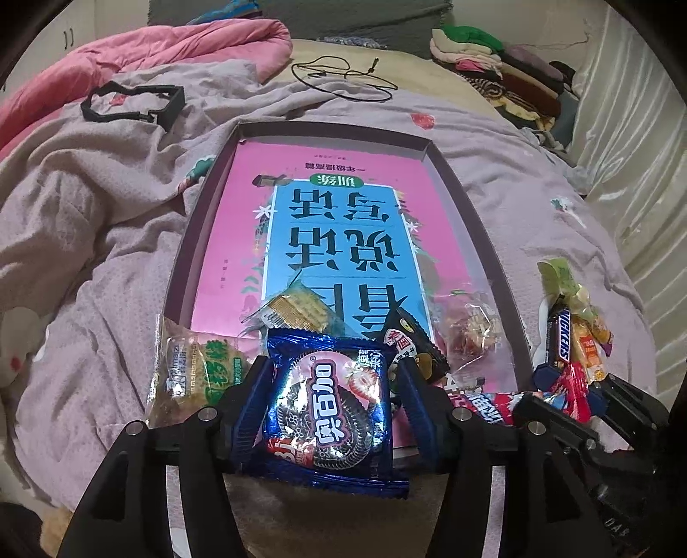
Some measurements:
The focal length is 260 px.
Which has the lower depth value, the blue strawberry Oreo packet at column 331, row 408 or the gold cracker packet at column 296, row 306? Answer in a sentence.
=> The blue strawberry Oreo packet sits closer.
how much deeper in the frame is the spot at column 339, row 225 than the green-labelled cake packet at column 197, row 374
In inches, please. Tell me briefly.
=> 4.0 inches farther.
How far back from the lens is the shallow box at column 493, row 265 in inches? Tell me briefly.
=> Close to 7.4 inches.
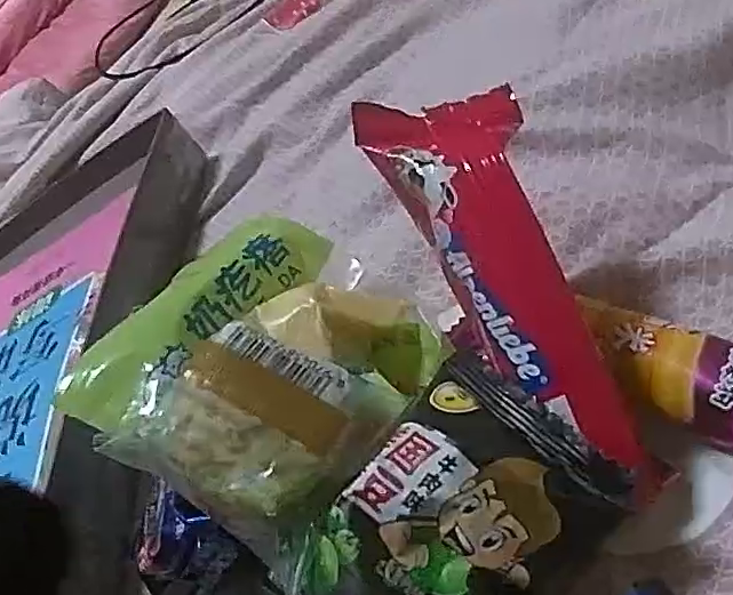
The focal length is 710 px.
Which has the lower depth value, the pea packet at column 454, row 557 or the tray at column 157, row 204? Answer in a sentence.
=> The pea packet sits closer.
how much deeper in the frame is the spot at column 241, row 83 than the biscuit bag at column 260, row 375
In inches, please. Tell me briefly.
=> 10.5 inches farther.
How far back from the lens is the long bar at column 498, row 284 in inches? Tell me briefly.
=> Close to 5.3 inches.
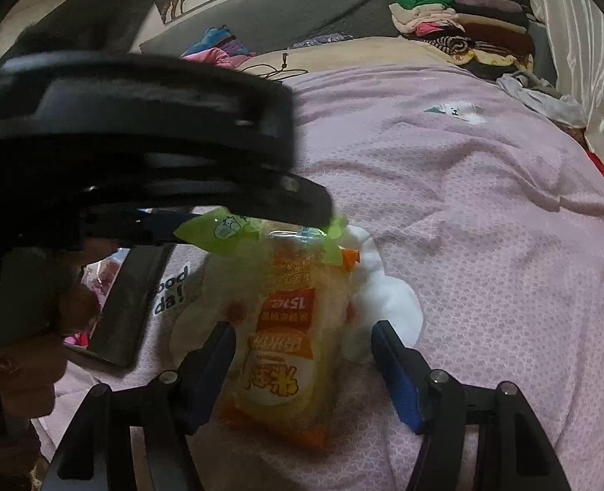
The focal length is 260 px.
Which has the lower depth value, the spot at column 124, row 79 or the orange snack packet at column 282, row 342? Answer in a sentence.
=> The spot at column 124, row 79 sits closer.
how much deeper in the frame is the spot at column 394, row 279 than the spot at column 254, row 458
In inches, please. Tell me briefly.
=> 1.9 inches farther.
How far back from the lens is the spot at column 289, row 220 in inches? Tell me briefly.
=> Close to 3.8 inches.
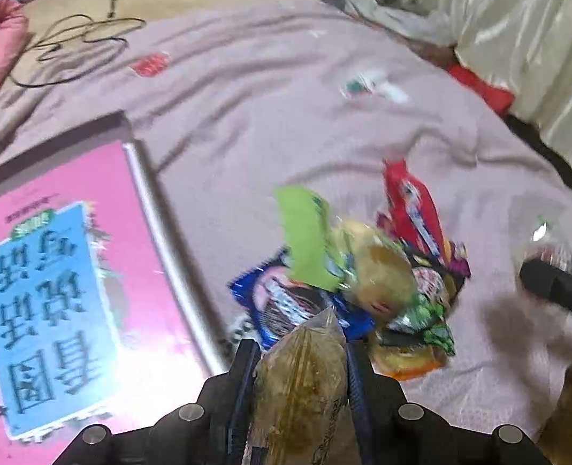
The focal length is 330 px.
Which has the lower depth value, the spot at column 21, row 237 or the spot at column 139, row 401? Answer in a sentence.
=> The spot at column 139, row 401 sits closer.
how much deeper in the frame is the lilac bedspread at column 258, row 85 than the red packet at column 411, row 203
In inches, please. Tell me briefly.
=> 6.2 inches farther.
How far back from the lens is the blue wrapper at column 269, row 297 in inches? Tell me briefly.
=> Close to 7.7 inches.
